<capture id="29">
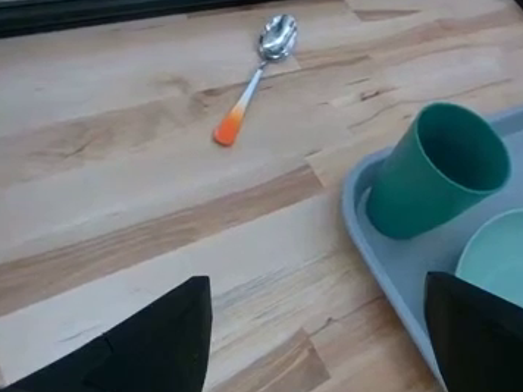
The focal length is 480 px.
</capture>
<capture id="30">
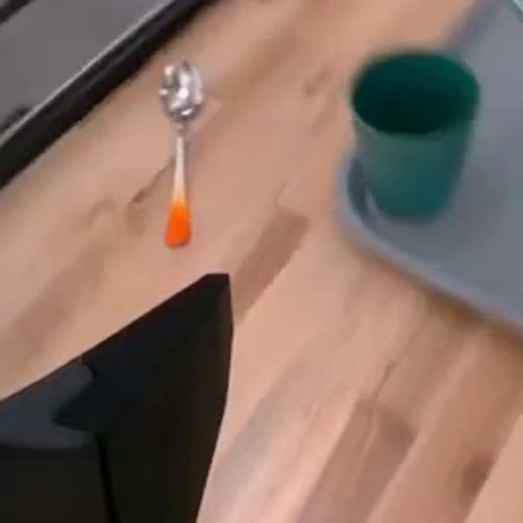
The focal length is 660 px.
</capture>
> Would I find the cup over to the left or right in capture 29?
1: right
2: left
1
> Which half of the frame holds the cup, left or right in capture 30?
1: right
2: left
1
